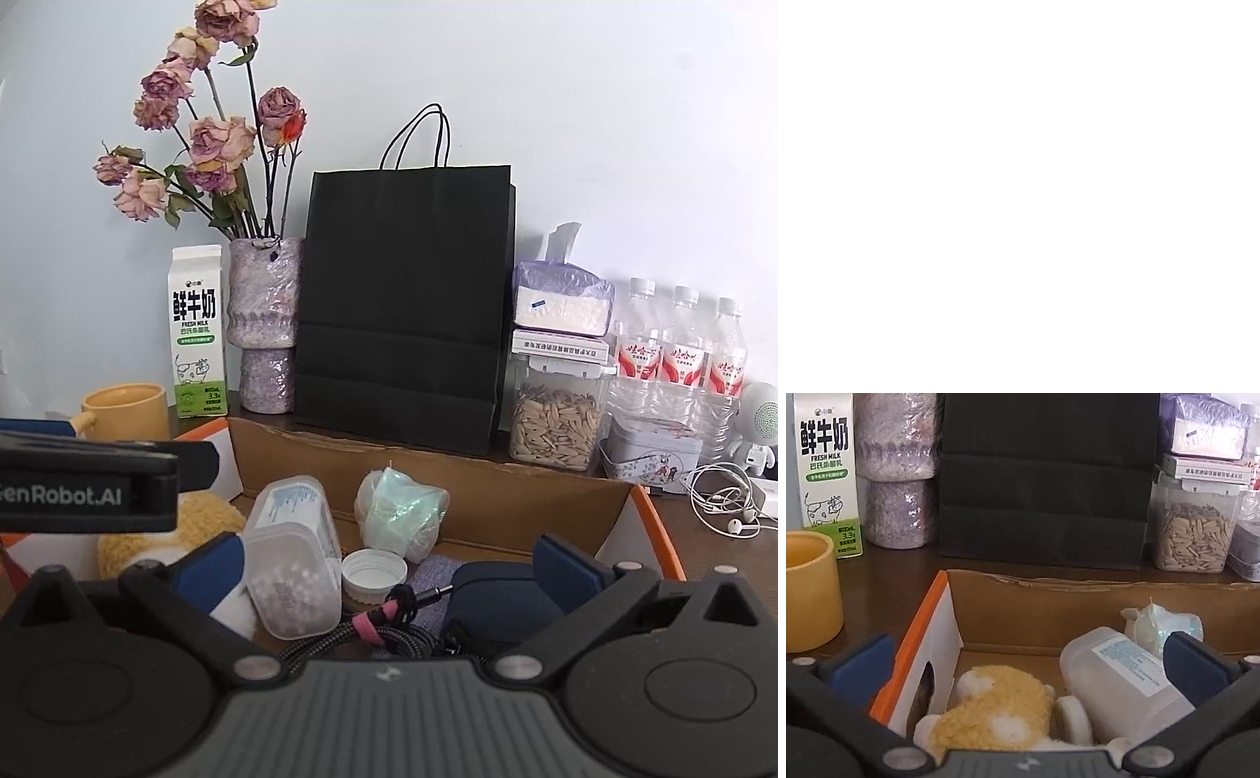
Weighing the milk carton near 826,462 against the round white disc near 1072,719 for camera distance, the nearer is the round white disc.
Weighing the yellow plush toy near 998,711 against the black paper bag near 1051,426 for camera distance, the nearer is the yellow plush toy.
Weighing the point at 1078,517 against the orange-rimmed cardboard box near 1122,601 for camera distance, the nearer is the orange-rimmed cardboard box near 1122,601.
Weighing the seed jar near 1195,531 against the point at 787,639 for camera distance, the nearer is the point at 787,639.
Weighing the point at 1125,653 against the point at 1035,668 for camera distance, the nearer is the point at 1125,653.
